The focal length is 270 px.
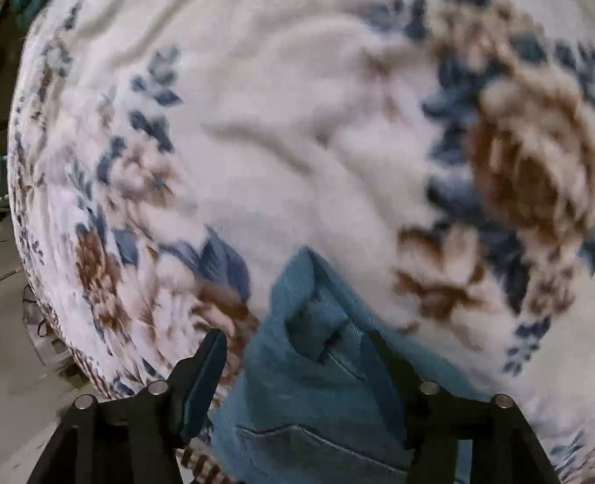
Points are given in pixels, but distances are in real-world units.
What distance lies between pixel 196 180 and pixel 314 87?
0.100 metres

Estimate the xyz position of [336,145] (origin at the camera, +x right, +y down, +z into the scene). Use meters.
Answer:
(0.021, -0.051, 0.137)

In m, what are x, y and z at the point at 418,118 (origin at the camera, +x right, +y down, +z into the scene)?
(0.060, -0.063, 0.117)

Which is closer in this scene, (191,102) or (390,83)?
(390,83)

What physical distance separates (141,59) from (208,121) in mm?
116

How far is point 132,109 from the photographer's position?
0.614ft

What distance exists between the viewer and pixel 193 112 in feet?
0.543

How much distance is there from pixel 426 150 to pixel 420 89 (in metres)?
0.033

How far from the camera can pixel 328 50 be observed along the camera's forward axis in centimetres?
12.4

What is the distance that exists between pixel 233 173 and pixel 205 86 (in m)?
0.069

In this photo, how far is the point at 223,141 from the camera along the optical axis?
0.162 m

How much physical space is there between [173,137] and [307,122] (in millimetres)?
105

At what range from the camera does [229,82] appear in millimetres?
150

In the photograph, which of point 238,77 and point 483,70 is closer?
point 483,70

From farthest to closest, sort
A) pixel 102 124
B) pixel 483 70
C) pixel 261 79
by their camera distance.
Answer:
pixel 102 124 → pixel 261 79 → pixel 483 70

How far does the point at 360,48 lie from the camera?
4.62 inches

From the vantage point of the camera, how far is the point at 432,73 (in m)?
0.107

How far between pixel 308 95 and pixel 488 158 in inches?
3.96

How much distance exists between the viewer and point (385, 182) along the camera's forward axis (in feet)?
0.430

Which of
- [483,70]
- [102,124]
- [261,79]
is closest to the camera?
[483,70]

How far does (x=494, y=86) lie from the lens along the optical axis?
94mm

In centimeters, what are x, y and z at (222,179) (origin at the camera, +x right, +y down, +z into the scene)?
(-4.8, -4.1, 16.9)

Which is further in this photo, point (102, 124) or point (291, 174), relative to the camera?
point (102, 124)
